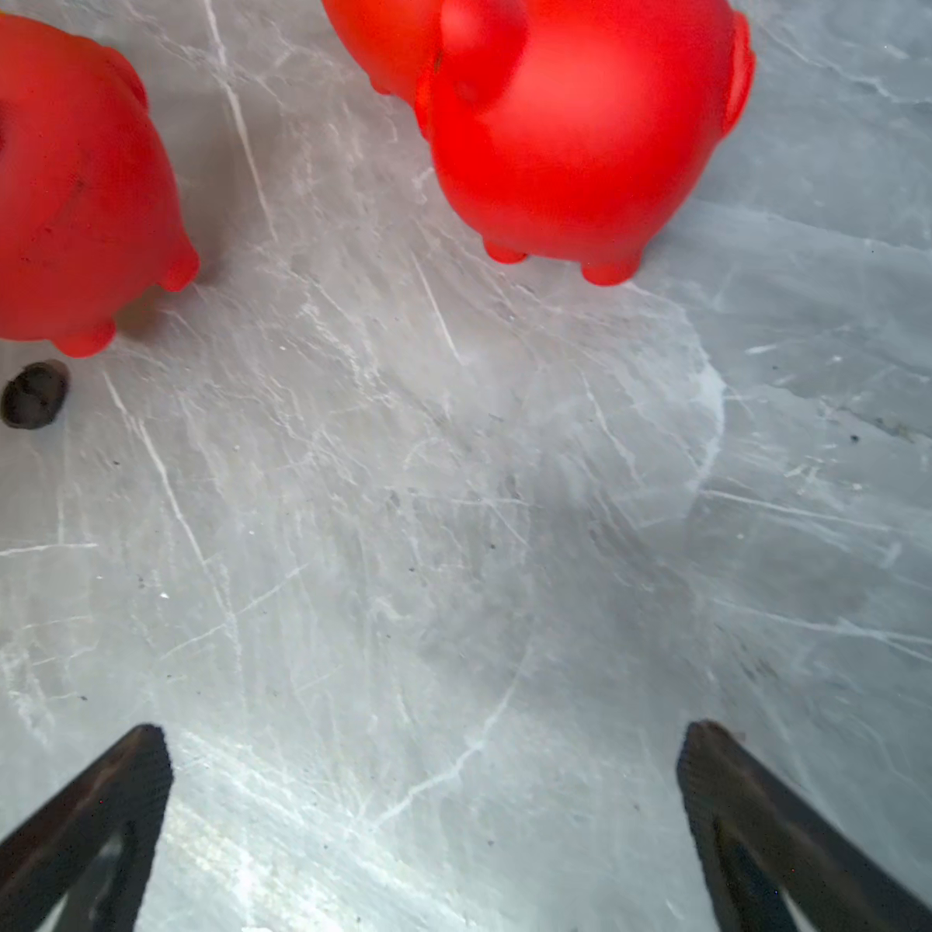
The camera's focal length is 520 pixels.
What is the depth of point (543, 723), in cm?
19.3
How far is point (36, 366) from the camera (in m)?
0.287
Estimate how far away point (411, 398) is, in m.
0.244
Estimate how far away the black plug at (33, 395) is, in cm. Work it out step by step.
Real span ≈ 3.8 cm
Edge pixels: (30, 429), (37, 362)
Span in pixels = √((37 − 30)² + (429 − 362)²) = 67 px
Distance from the camera = focal length × real span ÷ span in pixels = 520 × 3.8 ÷ 67 = 29.5 cm
